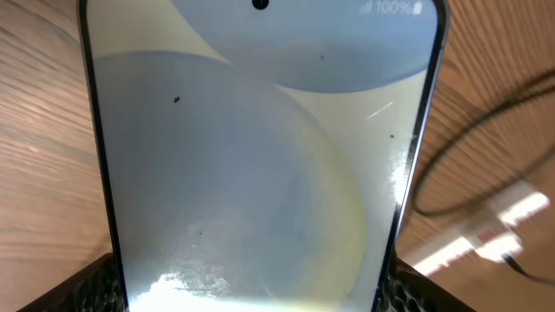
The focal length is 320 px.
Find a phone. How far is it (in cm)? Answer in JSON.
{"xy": [261, 81], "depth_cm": 6.7}
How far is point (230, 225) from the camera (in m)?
0.078
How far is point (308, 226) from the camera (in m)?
0.077
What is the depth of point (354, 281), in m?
0.083
